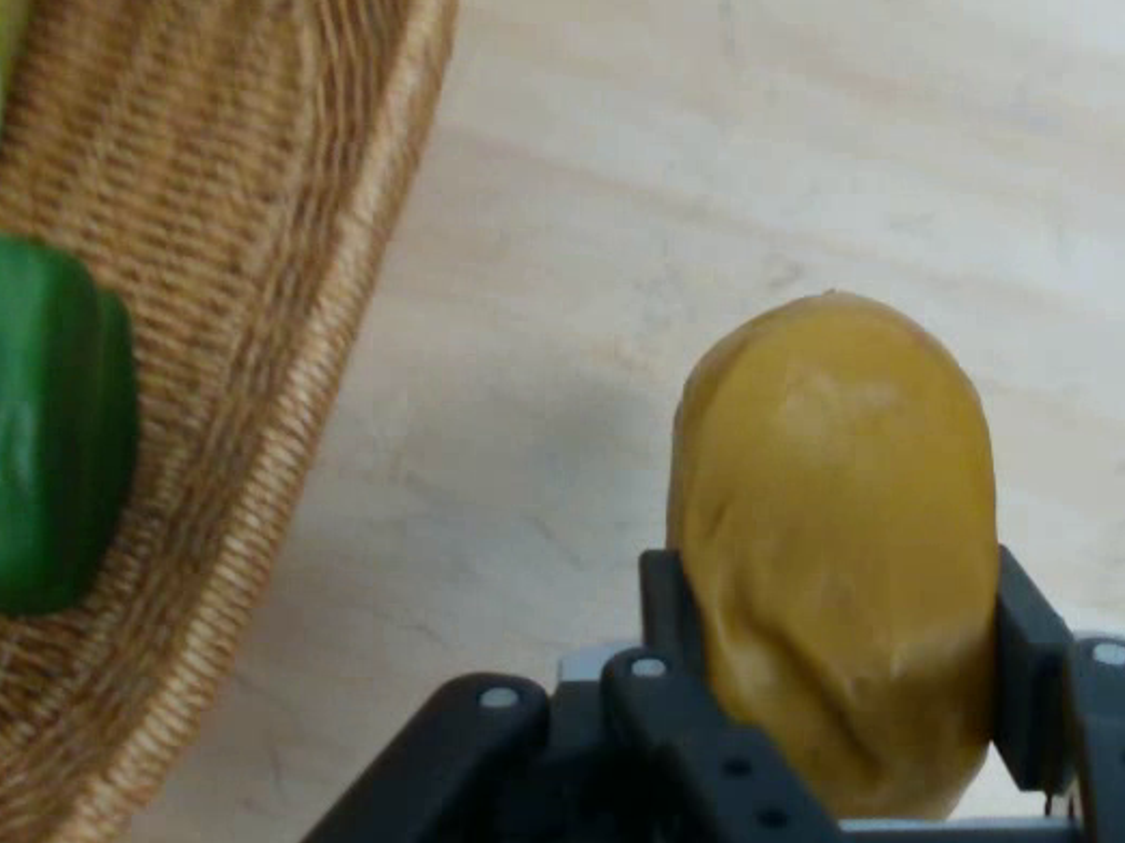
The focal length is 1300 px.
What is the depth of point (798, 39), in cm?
36.8
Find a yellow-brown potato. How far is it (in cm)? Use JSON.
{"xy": [832, 512], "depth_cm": 17.0}
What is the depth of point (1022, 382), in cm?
34.7
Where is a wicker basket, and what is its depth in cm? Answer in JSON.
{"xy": [218, 119], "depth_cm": 34.9}
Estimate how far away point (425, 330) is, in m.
0.350
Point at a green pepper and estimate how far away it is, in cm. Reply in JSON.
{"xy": [33, 427], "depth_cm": 27.4}
